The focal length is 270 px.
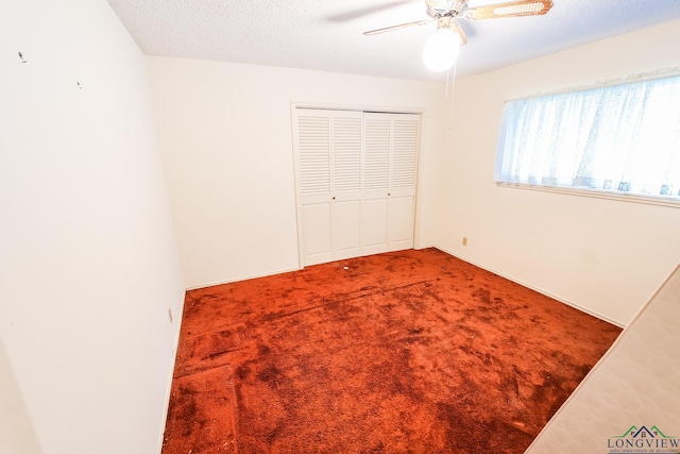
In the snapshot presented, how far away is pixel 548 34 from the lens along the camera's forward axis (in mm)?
2092

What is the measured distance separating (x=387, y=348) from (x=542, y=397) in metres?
0.98

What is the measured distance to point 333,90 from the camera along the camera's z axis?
10.4ft

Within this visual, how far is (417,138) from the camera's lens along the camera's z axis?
3.85 meters

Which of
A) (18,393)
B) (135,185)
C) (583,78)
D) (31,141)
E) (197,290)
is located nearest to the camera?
(18,393)

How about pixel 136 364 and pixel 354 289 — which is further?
pixel 354 289

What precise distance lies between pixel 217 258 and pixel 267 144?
4.59 feet

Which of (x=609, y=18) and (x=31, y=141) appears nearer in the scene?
(x=31, y=141)

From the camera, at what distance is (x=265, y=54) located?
250 centimetres

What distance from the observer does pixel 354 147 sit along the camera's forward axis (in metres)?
3.48

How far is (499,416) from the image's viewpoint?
5.13 feet

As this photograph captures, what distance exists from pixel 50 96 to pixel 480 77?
3.80 m

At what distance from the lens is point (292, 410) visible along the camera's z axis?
5.29ft

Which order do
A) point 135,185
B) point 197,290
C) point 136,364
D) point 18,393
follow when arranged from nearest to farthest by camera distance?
point 18,393
point 136,364
point 135,185
point 197,290

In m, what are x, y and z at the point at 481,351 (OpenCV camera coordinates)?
(1.07, 0.94, 2.07)

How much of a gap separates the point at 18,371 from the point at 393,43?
269cm

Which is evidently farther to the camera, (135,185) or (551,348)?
(551,348)

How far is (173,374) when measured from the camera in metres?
1.88

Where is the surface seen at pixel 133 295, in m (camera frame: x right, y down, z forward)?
(-1.00, 0.33, 1.32)

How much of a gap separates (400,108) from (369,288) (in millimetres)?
2349

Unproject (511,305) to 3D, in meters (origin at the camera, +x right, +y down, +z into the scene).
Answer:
(1.68, 0.77, 2.67)

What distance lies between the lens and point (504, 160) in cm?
310

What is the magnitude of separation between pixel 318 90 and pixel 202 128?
51.8 inches
